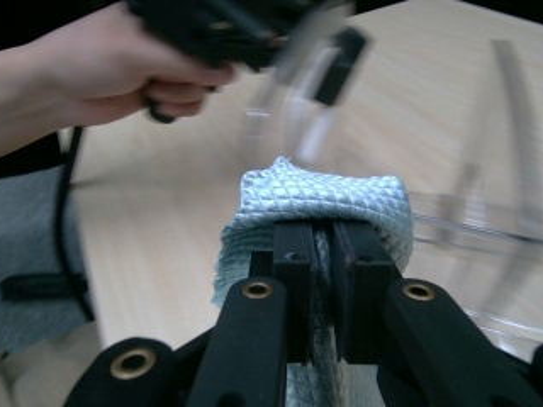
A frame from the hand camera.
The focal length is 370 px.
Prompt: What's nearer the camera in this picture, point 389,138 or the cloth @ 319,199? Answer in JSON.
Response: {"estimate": "cloth @ 319,199"}

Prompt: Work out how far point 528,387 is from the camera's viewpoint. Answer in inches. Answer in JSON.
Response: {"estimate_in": 1.8}

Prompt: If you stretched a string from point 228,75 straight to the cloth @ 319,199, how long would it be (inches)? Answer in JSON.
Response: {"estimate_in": 5.4}

